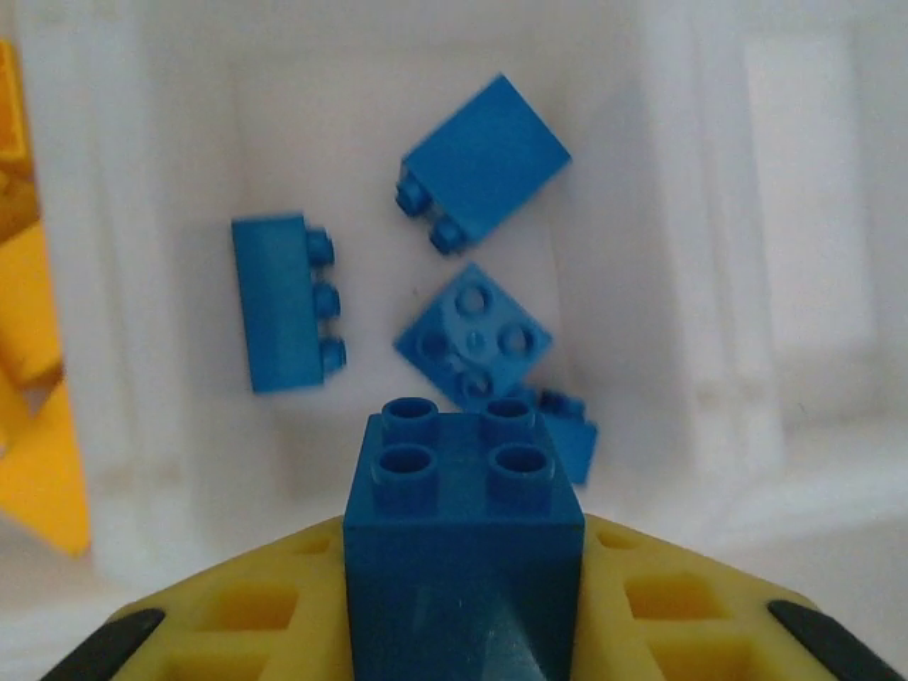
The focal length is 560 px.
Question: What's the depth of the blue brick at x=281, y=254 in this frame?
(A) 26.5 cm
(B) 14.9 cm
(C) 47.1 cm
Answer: (B) 14.9 cm

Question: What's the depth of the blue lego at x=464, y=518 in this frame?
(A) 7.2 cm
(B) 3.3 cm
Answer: (A) 7.2 cm

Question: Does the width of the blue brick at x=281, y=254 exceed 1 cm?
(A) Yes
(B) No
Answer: (A) Yes

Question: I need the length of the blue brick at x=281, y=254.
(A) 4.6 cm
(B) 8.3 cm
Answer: (A) 4.6 cm

